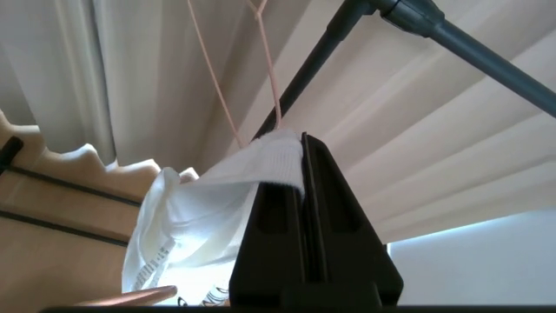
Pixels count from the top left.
I'm trying to figure out if pixel (446, 150) or pixel (488, 280) is closer to the camera. Which?
Answer: Pixel (446, 150).
Which sits further from the lens, pixel (503, 283) or pixel (202, 96)?
Answer: Pixel (503, 283).
Please give distance of pixel (461, 216) from pixel (446, 150). A rough figure will do.
Answer: 19 inches.
In three-dimensional space, how far apart are pixel (488, 280) and pixel (414, 197)? A rough figure will do.
Answer: 15 inches.
